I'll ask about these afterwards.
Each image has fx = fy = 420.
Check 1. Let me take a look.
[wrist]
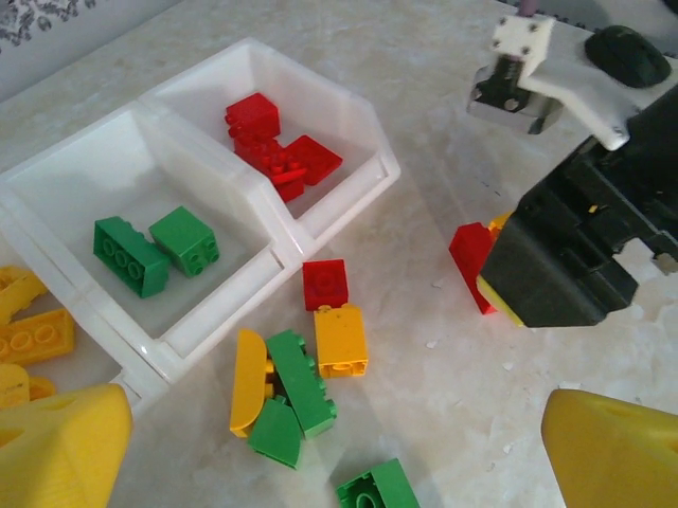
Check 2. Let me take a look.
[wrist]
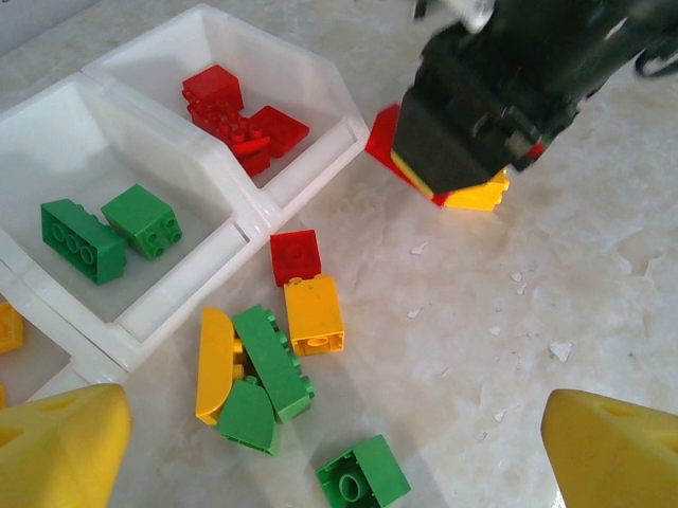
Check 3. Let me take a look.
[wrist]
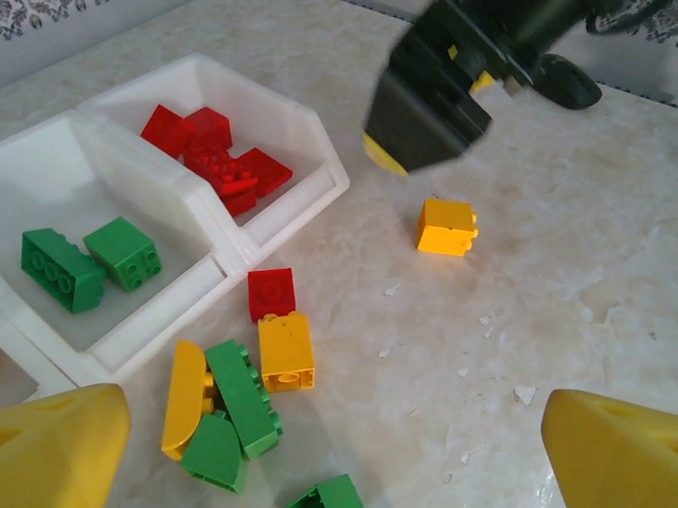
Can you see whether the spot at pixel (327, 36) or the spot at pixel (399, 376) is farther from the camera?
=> spot at pixel (327, 36)
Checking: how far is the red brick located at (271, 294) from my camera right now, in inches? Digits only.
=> 11.5
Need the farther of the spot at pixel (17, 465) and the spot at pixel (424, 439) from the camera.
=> spot at pixel (424, 439)
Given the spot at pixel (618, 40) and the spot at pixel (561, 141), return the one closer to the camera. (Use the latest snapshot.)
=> spot at pixel (561, 141)
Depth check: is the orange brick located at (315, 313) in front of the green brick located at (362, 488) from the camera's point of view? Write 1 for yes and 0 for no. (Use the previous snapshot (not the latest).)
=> 0
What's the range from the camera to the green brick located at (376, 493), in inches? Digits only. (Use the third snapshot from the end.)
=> 9.1
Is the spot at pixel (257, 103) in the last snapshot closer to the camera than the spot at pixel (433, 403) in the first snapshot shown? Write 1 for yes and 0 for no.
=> 0
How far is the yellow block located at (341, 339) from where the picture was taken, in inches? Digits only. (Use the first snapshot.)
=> 10.7
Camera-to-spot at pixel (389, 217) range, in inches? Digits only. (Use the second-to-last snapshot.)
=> 12.9
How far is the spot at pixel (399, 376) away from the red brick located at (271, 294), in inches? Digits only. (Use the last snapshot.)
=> 4.1
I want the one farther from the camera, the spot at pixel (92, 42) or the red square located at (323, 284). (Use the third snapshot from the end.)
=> spot at pixel (92, 42)
